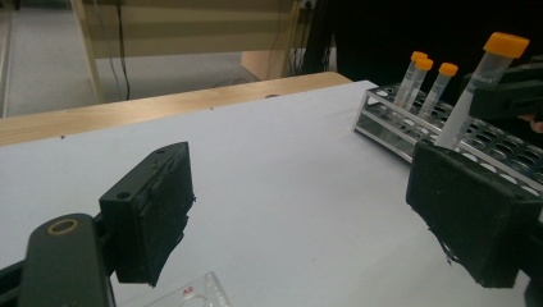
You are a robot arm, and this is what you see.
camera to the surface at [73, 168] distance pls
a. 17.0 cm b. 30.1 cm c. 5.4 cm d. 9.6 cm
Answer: b. 30.1 cm
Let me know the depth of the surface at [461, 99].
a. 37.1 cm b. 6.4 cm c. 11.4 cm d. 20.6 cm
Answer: d. 20.6 cm
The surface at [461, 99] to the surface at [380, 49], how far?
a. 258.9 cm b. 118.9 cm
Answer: b. 118.9 cm
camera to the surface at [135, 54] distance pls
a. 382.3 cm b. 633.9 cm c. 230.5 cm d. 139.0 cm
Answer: d. 139.0 cm
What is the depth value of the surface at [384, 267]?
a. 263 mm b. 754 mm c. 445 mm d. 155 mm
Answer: a. 263 mm
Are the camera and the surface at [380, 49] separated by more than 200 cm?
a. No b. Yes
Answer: a. No
